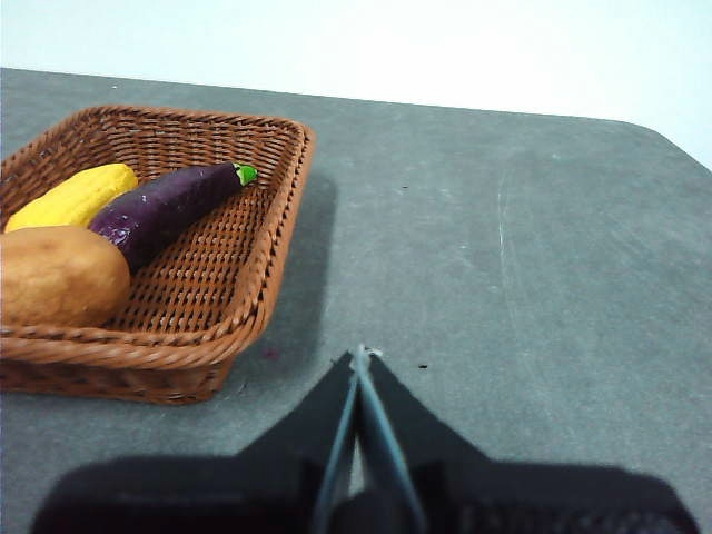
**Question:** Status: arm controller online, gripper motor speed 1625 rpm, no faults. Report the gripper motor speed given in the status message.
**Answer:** The gripper motor speed is 1625 rpm.

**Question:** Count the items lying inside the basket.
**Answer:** Three

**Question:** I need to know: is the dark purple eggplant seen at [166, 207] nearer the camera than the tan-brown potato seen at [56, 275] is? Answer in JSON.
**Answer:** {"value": false}

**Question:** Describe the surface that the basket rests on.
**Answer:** A grey, lightly scuffed tabletop

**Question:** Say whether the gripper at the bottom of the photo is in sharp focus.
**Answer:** No, it's blurry

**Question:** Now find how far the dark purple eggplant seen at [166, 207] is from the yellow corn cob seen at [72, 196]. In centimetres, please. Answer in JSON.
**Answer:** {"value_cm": 5.6}

